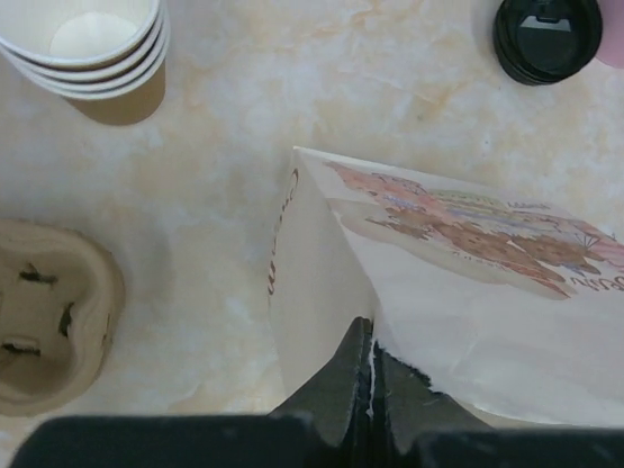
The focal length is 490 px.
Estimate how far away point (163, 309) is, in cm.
35.4
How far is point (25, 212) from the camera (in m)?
0.33
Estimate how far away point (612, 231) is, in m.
0.47
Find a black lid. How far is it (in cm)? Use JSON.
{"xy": [549, 30], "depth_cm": 43.3}
